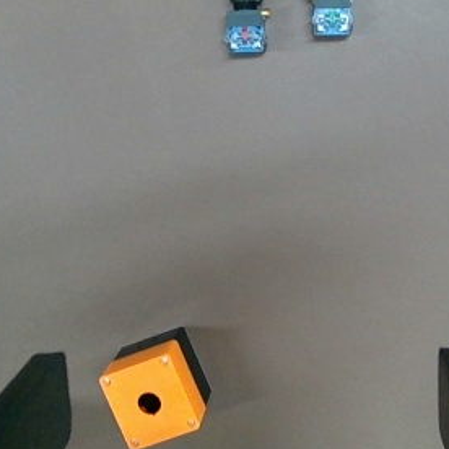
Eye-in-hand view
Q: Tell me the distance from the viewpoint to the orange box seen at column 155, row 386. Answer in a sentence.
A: The orange box seen at column 155, row 386 appears at a camera distance of 0.573 m.
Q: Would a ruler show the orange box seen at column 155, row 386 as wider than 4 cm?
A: yes
